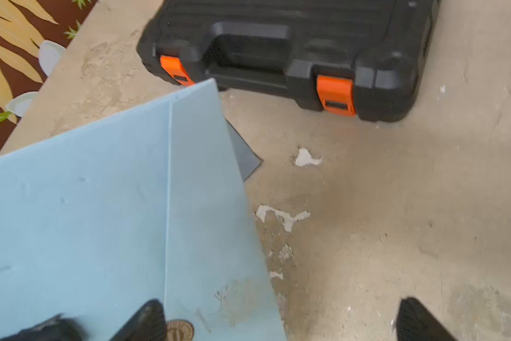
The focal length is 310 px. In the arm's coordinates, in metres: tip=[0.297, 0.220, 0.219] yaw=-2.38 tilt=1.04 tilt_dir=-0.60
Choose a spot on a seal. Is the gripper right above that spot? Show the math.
Seal: at (179, 337)
Going straight down, the gripper lands at: (358, 332)
Offset right in the image ≈ -0.066 m
Offset up in the image ≈ -0.006 m
Image right, in the arm's axes = (cos(yaw), sin(yaw)) = (cos(-2.38), sin(-2.38)) = (-0.724, -0.690)
Image up, in the arm's axes = (-sin(yaw), cos(yaw)) = (0.690, -0.724)
Move = offset right * image right + offset up * image up = -0.066 * (-0.724, -0.690) + (-0.006) * (0.690, -0.724) = (0.044, 0.050) m
Goal = tip + move = (0.297, 0.220) + (0.044, 0.050) = (0.341, 0.270) m
Length of the move = sqrt(0.044^2 + 0.050^2) = 0.067 m
Lined up (within 0.02 m)? 0.067 >= 0.02, so no
